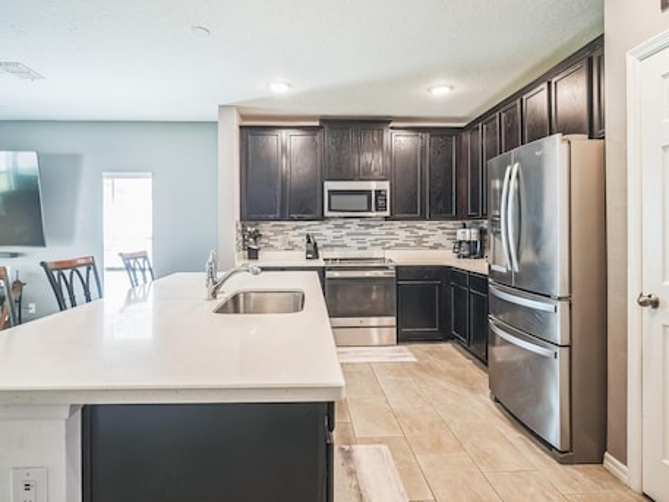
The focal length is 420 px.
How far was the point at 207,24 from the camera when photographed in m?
2.64

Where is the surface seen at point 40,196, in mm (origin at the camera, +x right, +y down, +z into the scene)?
(-3382, -622, 4740)

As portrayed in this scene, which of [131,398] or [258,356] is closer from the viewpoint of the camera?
[131,398]

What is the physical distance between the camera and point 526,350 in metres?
2.51

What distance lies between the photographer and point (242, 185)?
473 cm

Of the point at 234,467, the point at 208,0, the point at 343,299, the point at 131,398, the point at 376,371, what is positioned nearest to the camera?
the point at 131,398

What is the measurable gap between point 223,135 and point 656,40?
11.7ft

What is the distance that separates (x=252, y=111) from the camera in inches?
181

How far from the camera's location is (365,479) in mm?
2043

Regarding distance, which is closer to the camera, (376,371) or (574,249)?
(574,249)

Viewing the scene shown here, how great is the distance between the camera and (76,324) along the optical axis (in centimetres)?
148

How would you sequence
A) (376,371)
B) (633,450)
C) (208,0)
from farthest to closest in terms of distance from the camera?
1. (376,371)
2. (208,0)
3. (633,450)

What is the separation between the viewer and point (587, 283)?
2.22m

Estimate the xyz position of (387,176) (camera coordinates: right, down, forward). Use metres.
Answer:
(0.60, -0.86, 4.87)

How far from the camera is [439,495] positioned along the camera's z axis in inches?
77.0

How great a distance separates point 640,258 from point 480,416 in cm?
144

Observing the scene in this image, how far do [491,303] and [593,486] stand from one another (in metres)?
1.25

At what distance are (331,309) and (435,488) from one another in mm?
2587

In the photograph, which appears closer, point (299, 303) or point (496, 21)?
point (299, 303)

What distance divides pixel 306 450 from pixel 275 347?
270 mm

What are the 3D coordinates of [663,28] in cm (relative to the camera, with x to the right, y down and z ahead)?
(140, -94, 181)

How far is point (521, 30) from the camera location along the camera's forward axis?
2.79 m

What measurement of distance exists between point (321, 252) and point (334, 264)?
544mm
